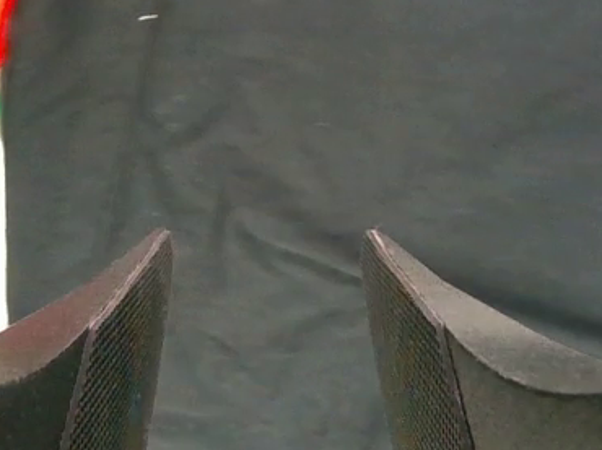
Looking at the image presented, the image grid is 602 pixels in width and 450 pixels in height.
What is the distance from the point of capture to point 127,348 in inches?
4.12

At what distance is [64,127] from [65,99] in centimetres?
1.3

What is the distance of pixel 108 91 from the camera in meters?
0.266

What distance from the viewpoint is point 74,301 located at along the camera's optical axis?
0.331ft

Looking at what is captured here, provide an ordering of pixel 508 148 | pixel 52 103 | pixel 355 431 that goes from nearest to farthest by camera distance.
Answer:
pixel 52 103
pixel 508 148
pixel 355 431

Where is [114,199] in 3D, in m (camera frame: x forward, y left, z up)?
(0.288, 0.085, 0.012)

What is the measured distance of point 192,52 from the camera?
0.856 ft

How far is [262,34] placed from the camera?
0.851 ft

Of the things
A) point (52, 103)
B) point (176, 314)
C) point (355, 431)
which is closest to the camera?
point (52, 103)

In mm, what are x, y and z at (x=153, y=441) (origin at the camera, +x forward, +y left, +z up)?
(350, 79, -115)

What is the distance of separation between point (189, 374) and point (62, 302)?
245 millimetres

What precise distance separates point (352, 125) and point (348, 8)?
0.051m

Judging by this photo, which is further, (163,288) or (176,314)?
(176,314)

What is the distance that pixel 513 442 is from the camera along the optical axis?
6.3 cm

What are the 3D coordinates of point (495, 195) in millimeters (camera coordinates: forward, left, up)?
(297, -89, 14)

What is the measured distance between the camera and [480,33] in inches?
10.41

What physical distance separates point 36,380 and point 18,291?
26.2 cm

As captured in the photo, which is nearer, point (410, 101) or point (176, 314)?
point (410, 101)

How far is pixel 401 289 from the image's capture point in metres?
0.113

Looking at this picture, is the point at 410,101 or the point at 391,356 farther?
the point at 410,101

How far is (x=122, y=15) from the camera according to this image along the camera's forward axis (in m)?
0.252

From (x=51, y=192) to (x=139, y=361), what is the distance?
194mm

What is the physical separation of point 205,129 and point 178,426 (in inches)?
6.56
